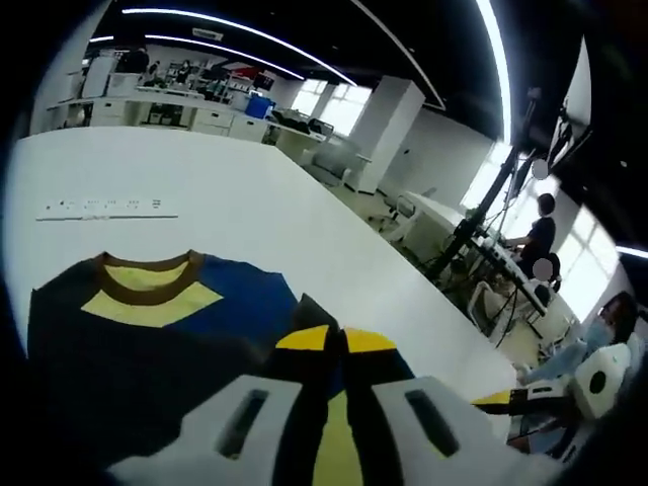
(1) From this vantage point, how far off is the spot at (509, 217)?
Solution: 308.9 cm or so.
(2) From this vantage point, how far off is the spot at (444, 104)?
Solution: 366.4 cm or so.
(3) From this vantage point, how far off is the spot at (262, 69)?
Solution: 490.0 cm or so.
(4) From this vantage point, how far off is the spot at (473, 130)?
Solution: 356.2 cm or so.
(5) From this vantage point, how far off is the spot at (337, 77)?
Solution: 505.7 cm or so.
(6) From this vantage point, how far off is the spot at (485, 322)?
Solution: 113.0 cm or so.
